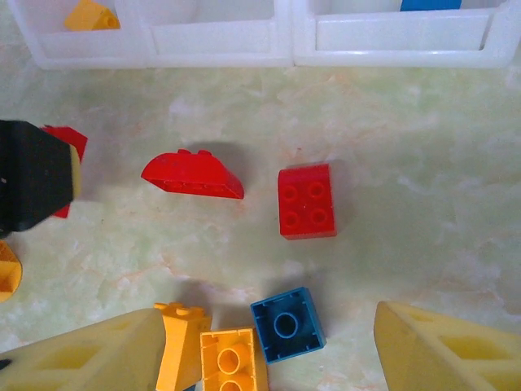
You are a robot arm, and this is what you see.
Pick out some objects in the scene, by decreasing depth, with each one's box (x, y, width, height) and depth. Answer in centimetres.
- yellow toy block: [64, 0, 56, 31], 27.8 cm
- white plastic bin: [8, 0, 137, 69], 27.0 cm
- yellow toy block: [0, 241, 22, 62], 25.8 cm
- white plastic bin: [137, 0, 156, 67], 22.4 cm
- red toy block: [142, 149, 102, 50], 19.9 cm
- red toy block: [278, 164, 58, 75], 18.8 cm
- yellow toy block: [200, 328, 68, 63], 17.6 cm
- blue toy block: [251, 287, 75, 77], 17.5 cm
- yellow toy block: [155, 303, 57, 88], 17.2 cm
- white plastic bin: [293, 0, 228, 68], 16.5 cm

